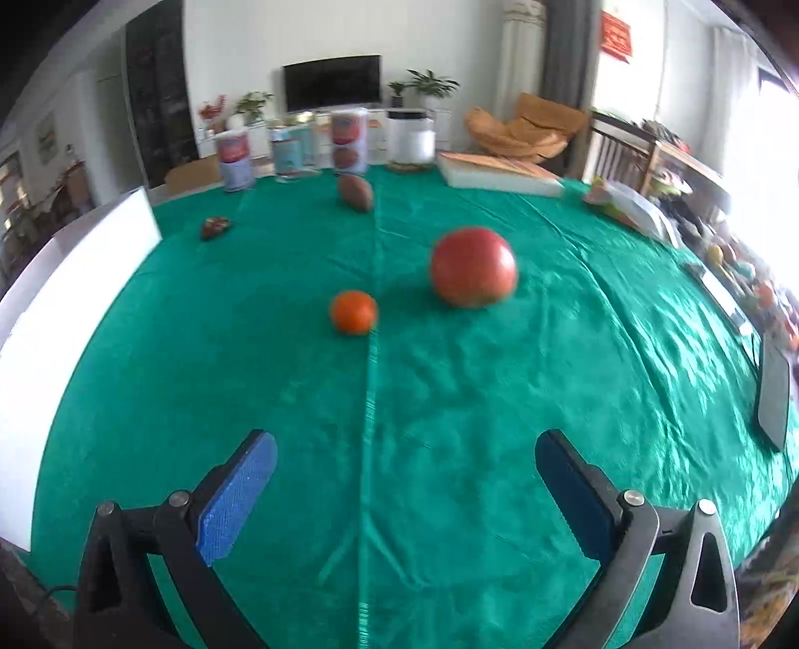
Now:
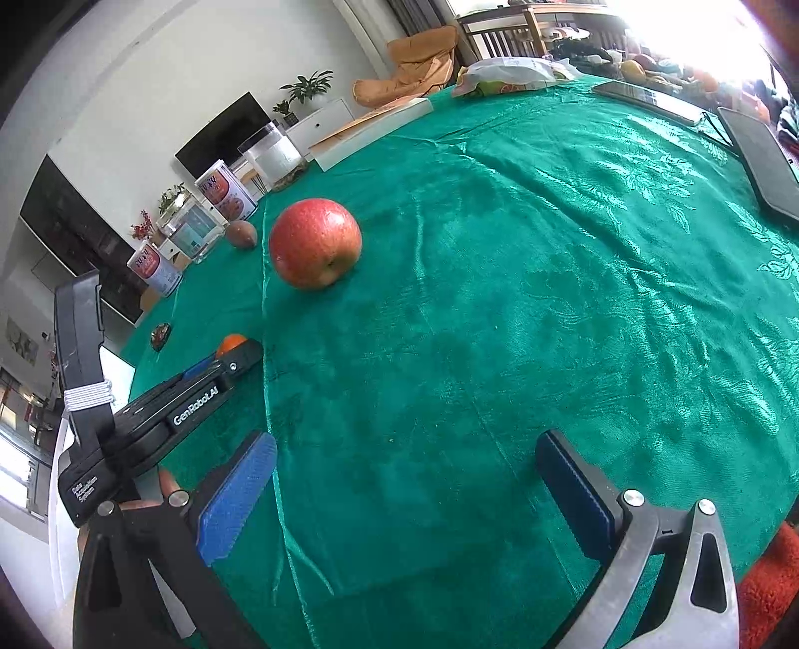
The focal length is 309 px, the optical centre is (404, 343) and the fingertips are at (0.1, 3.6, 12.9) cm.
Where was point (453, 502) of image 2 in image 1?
[533, 528]
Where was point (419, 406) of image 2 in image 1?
[528, 450]
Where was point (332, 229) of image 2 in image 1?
[506, 275]
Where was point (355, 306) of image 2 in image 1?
[484, 341]
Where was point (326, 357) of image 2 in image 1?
[449, 370]
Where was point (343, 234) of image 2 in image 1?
[508, 282]
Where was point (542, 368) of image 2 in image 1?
[606, 460]
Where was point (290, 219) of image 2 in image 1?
[474, 242]
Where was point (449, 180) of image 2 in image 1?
[571, 281]
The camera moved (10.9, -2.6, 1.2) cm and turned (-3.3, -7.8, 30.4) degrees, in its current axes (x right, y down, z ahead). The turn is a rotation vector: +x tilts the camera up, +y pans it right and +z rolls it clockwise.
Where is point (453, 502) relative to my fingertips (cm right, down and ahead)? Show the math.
Same point in image 1: (533, 528)
Lens distortion: too large to triangulate
Estimated depth ≈ 11.4 cm
Right of the camera ≈ 2.0 cm
Down from the camera ≈ 6.6 cm
From the fingertips = (right, down, depth) - fingertips = (2.0, 6.6, 11.4) - (0.1, 3.6, 12.9) = (1.9, 3.0, -1.5) cm
If I closed now, would that point be between the fingertips? no
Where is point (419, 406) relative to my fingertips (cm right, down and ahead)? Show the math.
Same point in image 1: (528, 450)
Lens distortion: too large to triangulate
Estimated depth ≈ 14.5 cm
Right of the camera = (x - centre x) × depth / focal length = (419 - 404) × 14.5 / 309 = 0.7 cm
Down from the camera = (y - centre y) × depth / focal length = (406 - 343) × 14.5 / 309 = 3.0 cm
From the fingertips = (right, down, depth) - fingertips = (0.7, 3.0, 14.5) - (0.1, 3.6, 12.9) = (0.6, -0.6, 1.6) cm
If I closed now, would that point be between the fingertips? no
